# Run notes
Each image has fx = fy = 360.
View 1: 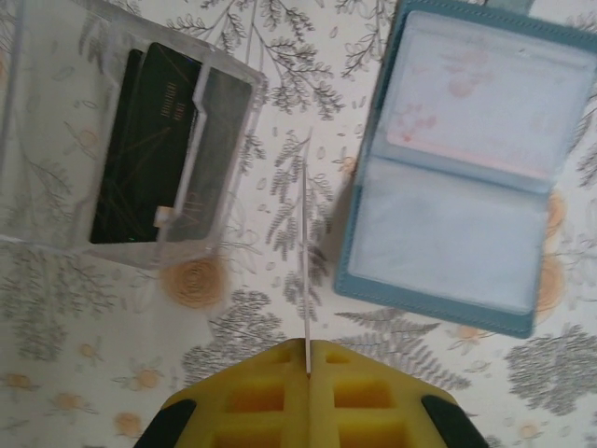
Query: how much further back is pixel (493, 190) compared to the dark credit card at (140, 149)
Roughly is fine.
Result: Pixel (493, 190) sits 3 centimetres further back.
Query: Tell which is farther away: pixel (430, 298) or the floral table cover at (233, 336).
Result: The floral table cover at (233, 336) is the farther one.
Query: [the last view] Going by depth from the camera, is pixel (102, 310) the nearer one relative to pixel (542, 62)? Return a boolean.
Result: False
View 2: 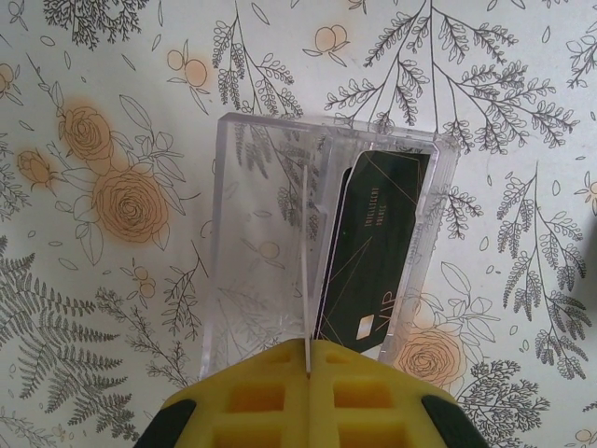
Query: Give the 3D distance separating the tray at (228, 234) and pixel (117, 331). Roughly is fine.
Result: They're about 10 centimetres apart.
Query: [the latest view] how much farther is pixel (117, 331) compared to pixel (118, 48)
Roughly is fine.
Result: 5 centimetres.
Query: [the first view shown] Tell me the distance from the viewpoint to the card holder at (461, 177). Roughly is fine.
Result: 19 centimetres, roughly.
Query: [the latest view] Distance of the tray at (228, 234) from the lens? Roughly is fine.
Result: The depth is 19 centimetres.
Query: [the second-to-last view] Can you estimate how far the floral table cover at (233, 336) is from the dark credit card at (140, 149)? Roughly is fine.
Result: roughly 12 centimetres
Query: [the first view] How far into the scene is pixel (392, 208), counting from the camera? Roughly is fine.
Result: It's roughly 19 centimetres from the lens.
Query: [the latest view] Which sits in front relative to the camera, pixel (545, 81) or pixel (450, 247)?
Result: Pixel (545, 81), by the look of it.
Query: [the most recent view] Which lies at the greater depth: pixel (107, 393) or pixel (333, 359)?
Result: Pixel (107, 393).
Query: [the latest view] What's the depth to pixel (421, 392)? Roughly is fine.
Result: 6 centimetres.
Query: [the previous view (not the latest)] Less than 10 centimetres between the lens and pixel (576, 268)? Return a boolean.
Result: False
